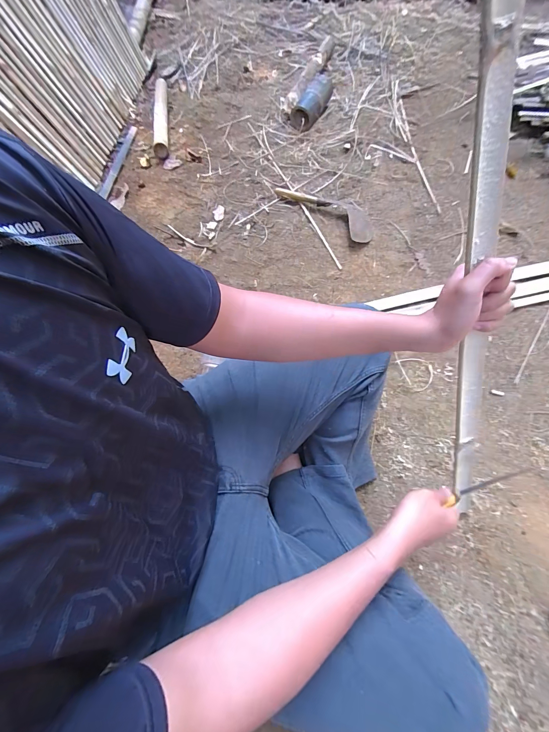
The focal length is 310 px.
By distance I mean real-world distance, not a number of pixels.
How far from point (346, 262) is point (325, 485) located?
68.8cm

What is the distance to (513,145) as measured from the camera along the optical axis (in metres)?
1.15

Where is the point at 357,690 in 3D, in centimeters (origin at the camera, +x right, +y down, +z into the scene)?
(9.4, 36.6, 34.6)

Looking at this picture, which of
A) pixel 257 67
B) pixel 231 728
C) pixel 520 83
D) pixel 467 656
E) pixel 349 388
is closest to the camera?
pixel 231 728

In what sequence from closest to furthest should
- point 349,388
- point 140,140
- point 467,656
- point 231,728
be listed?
point 231,728 → point 467,656 → point 349,388 → point 140,140

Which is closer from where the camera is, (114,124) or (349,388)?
(349,388)

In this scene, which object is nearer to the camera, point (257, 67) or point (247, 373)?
point (247, 373)

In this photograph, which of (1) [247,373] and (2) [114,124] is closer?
(1) [247,373]

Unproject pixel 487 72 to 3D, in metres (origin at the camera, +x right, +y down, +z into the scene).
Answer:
(0.173, -0.239, 0.250)

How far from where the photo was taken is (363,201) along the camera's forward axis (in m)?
1.07

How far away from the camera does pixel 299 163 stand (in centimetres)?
121.6

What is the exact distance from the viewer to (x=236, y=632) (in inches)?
11.71

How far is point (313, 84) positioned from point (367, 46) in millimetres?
548

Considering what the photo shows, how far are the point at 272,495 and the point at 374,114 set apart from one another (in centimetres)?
155.5

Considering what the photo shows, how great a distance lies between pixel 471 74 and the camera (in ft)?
4.22

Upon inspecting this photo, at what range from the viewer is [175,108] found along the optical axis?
59.36 inches

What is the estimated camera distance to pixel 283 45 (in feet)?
5.49

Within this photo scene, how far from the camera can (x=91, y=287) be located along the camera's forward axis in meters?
0.23

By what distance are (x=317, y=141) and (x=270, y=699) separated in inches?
61.19

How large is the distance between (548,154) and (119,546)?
1639mm

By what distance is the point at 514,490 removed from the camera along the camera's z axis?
65.3 centimetres

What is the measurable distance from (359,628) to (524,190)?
1373 millimetres

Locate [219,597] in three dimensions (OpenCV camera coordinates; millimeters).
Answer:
(-71, 297, 396)
